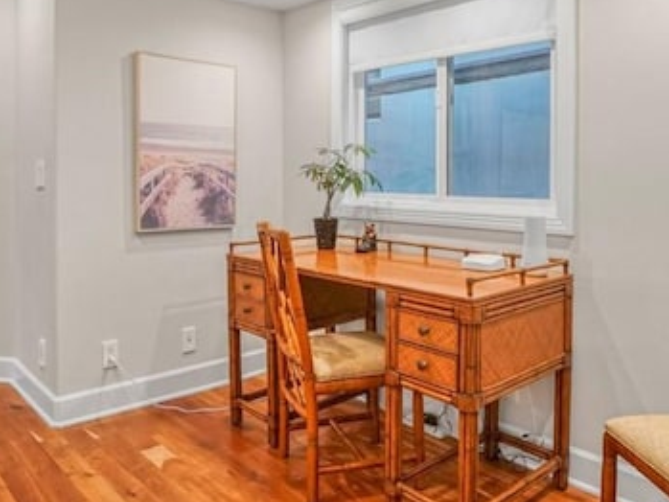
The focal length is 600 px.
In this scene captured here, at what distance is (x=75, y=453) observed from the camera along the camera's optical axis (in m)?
2.57

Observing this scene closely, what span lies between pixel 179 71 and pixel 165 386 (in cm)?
165

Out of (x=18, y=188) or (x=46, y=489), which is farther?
(x=18, y=188)

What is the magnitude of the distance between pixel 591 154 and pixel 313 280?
1335 mm

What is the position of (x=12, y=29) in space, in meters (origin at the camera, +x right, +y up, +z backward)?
(-1.81, 1.24, -3.18)

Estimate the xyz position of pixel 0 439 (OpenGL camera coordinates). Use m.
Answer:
(-1.48, -0.83, -2.66)

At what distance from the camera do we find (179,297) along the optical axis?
3214 millimetres

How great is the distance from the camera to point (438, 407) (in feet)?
9.35

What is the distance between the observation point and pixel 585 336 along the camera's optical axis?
2.34 m

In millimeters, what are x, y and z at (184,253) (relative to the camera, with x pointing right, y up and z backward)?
(-812, -9, -3217)

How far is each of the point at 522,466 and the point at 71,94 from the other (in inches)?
101

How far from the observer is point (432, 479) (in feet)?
8.07

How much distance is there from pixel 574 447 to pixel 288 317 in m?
1.19

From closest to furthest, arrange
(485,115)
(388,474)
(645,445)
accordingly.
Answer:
1. (645,445)
2. (388,474)
3. (485,115)

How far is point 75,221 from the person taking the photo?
2.80 meters

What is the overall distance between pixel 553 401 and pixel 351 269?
3.07 feet

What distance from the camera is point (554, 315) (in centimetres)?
224

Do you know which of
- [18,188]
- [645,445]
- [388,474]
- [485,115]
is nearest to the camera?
[645,445]

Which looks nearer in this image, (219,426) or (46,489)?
(46,489)

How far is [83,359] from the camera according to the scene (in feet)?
9.47

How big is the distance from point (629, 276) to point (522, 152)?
0.66 metres

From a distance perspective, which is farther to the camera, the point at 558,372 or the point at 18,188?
the point at 18,188

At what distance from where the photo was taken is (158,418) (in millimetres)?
2963
